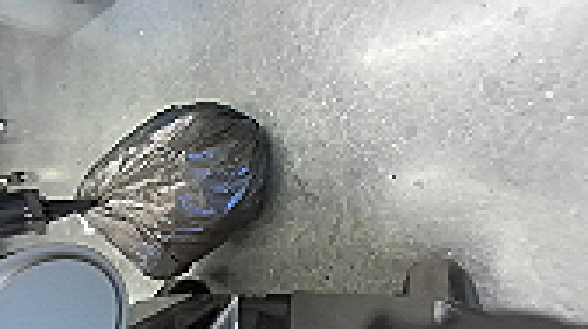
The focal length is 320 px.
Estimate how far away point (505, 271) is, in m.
0.445
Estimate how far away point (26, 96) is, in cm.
141.8
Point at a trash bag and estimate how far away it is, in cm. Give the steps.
Pixel: (187, 194)
Edges: (109, 241), (253, 123)
Span in pixels = √((253 - 109)² + (241 - 123)²) = 186 px
Physical span ≈ 31.9 cm
Depth = focal length × physical span / span in pixels = 320 × 31.9 / 186 = 54.9 cm
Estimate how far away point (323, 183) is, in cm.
59.8
